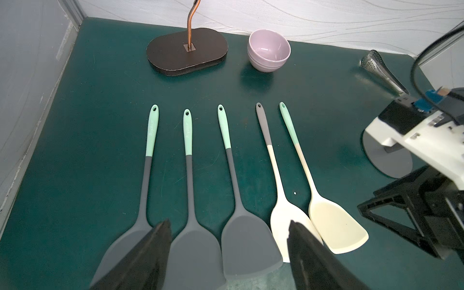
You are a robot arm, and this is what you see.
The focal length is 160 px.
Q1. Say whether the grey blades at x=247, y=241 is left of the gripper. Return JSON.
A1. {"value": false}

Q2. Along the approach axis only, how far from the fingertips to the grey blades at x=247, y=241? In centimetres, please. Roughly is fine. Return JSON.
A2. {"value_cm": 12}

